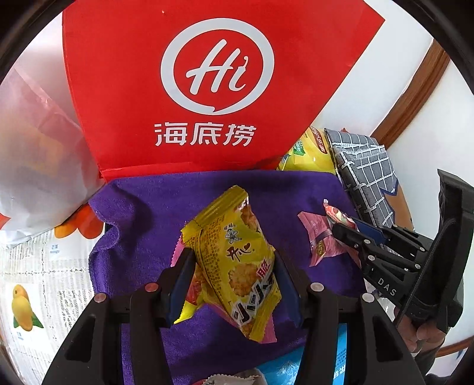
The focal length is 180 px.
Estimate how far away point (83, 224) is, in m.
0.163
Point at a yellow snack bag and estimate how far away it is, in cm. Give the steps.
Location: (234, 254)
Edge pixels: (204, 278), (274, 254)
Apparent size = √((274 - 204)² + (278 - 254)²) = 74 px
True size ≈ 4.4 cm
Distance from the camera = focal length × true size / apparent size = 180 × 4.4 / 74 = 10.7 cm
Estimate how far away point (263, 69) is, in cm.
10.8
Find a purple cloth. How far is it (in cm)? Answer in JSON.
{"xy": [147, 211], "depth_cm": 19.0}
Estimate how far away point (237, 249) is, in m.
0.099
